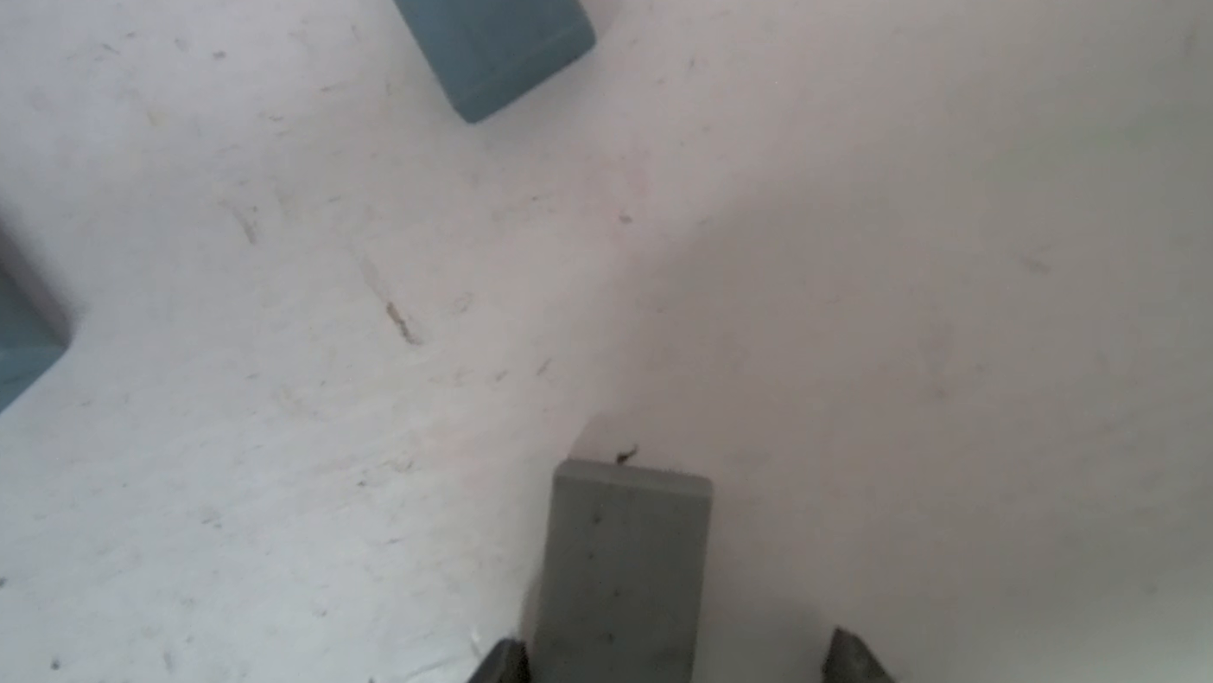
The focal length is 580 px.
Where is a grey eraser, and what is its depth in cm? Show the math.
Position in the image: (612, 648)
Opposite edges: (537, 617), (695, 636)
Size in pixels = sqrt((695 - 537)^2 + (636 - 617)^2) = 159 px
Actual size ≈ 2.4 cm
Distance from the camera = focal length * actual size / size in pixels = 580 * 2.4 / 159 = 8.8 cm
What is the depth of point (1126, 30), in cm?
9.5
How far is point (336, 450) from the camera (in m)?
0.10
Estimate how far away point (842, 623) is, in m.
0.10
